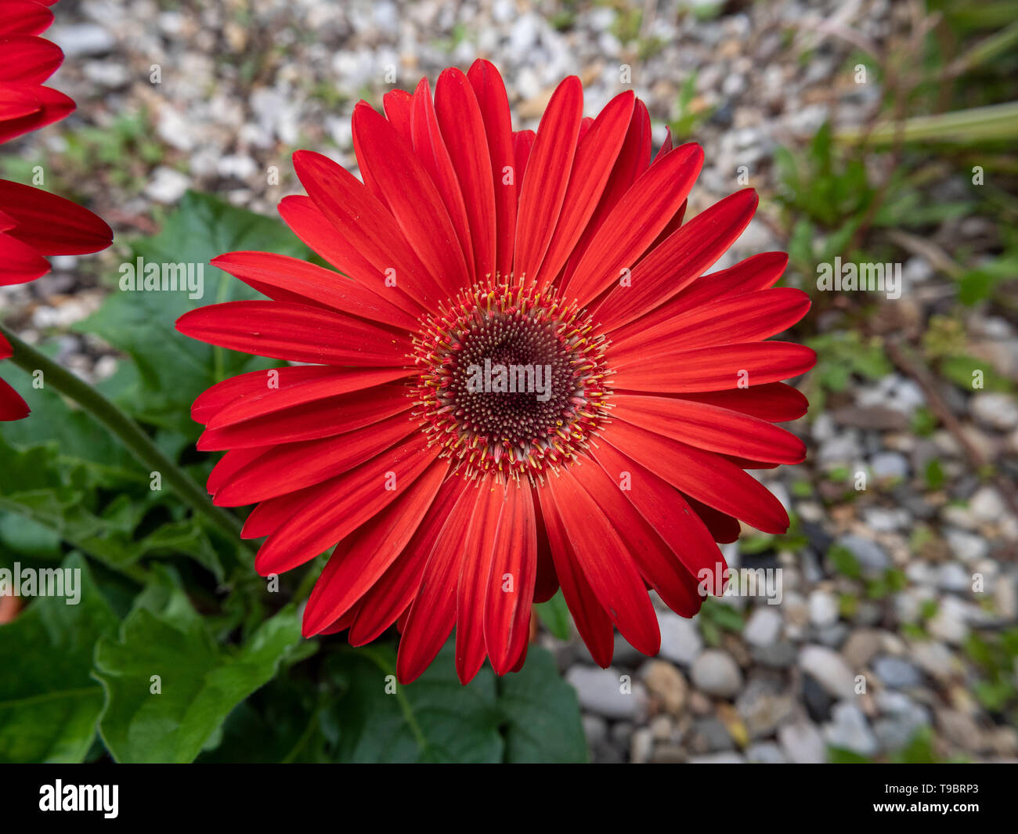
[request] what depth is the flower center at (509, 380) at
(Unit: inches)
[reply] 6.5 in
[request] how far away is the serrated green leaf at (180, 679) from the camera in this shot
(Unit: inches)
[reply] 6.2 in
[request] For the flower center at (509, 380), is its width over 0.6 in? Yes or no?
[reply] yes
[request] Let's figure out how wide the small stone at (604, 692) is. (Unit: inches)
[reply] 0.5 in
